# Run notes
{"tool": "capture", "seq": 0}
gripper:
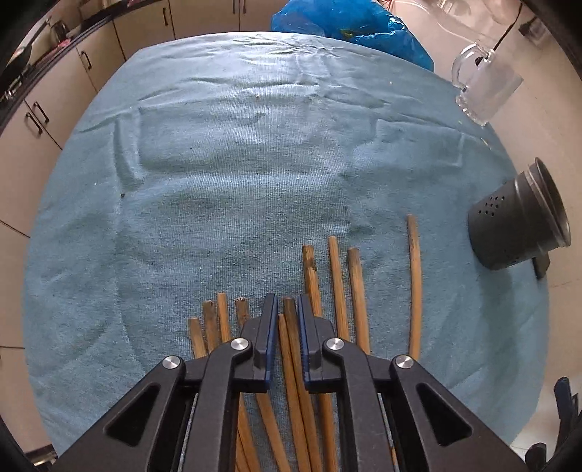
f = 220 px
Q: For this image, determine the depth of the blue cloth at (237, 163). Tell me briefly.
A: It's about 156mm away.
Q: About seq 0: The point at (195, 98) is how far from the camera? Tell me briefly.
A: Its depth is about 176mm.
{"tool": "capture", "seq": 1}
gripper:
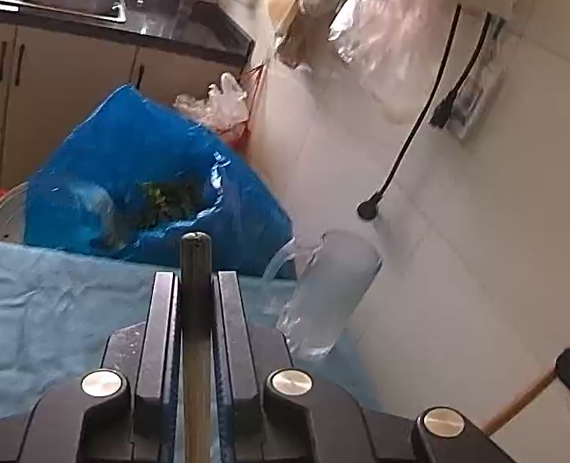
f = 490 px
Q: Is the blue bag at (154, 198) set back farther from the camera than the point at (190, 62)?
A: no
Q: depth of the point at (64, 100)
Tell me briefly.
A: Maybe 1338mm.
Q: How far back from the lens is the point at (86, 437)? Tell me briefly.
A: It's roughly 71mm from the lens.
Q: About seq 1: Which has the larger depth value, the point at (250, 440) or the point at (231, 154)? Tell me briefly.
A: The point at (231, 154), it's more distant.
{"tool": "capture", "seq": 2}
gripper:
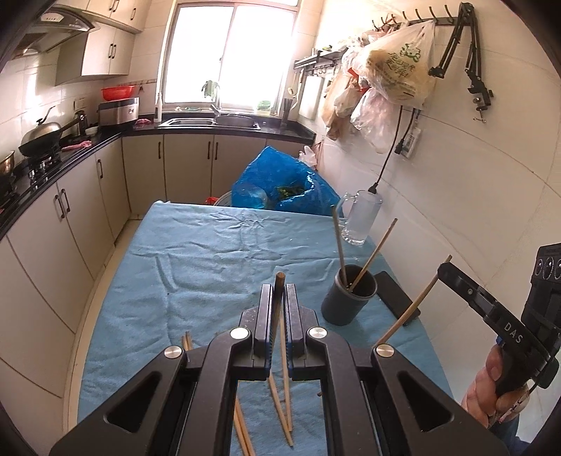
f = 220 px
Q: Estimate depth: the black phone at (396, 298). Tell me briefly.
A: Around 467mm.
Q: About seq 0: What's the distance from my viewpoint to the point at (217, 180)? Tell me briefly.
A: About 150mm from the camera.
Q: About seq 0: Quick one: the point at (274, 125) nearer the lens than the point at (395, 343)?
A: no
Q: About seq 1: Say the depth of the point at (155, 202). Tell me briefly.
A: The point at (155, 202) sits about 894mm away.
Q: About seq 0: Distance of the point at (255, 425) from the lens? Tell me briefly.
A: 102mm or so.
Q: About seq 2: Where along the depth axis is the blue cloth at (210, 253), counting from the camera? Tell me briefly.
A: The depth is 487mm.
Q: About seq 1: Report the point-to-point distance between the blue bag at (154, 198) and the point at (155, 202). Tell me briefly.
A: Roughly 10mm in a straight line.
